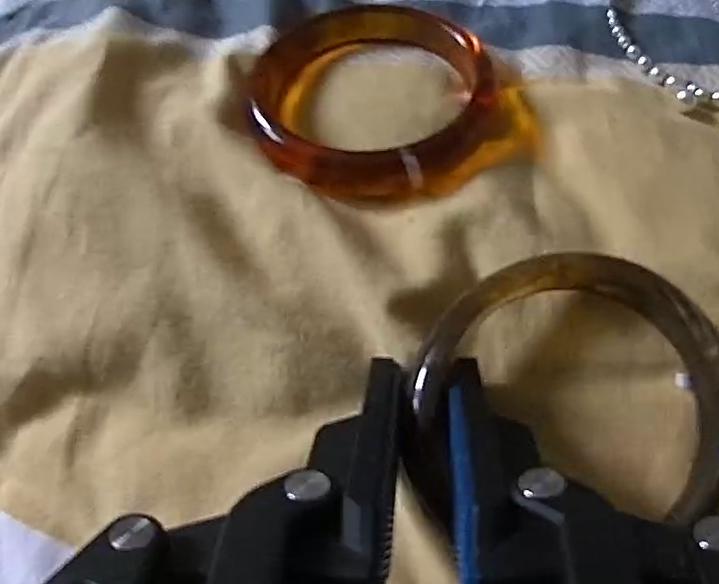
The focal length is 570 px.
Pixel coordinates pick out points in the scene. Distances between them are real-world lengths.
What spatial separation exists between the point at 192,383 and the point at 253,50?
0.109 metres

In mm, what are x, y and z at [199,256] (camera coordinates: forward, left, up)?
(141, 41, 8)

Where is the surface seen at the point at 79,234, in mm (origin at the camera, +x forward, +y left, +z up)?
(147, 79, 14)

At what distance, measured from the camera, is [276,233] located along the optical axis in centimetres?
14.1

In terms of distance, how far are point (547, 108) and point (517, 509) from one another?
0.120 metres

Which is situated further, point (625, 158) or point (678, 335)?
point (625, 158)

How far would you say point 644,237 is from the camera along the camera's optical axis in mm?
133

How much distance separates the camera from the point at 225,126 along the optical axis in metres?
0.159

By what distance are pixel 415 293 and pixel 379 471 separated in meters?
0.052

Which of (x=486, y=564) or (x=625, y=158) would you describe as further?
(x=625, y=158)

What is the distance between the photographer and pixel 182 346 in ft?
0.442

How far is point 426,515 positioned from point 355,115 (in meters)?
0.111

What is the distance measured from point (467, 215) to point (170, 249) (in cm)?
7.7

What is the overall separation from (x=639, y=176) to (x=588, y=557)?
11.2cm

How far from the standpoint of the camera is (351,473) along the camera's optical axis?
0.290ft

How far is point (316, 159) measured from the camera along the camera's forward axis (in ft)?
0.487

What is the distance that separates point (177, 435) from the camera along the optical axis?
5.01 inches

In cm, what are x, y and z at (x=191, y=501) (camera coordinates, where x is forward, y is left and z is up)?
(12.0, 3.9, -4.8)

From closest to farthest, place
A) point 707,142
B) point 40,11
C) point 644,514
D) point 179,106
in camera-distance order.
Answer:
point 644,514 < point 707,142 < point 179,106 < point 40,11

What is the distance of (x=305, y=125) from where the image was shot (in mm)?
163

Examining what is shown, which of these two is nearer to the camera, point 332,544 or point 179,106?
point 332,544

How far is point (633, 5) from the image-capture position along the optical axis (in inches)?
6.76

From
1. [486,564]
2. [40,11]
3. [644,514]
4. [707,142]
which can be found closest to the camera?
[486,564]
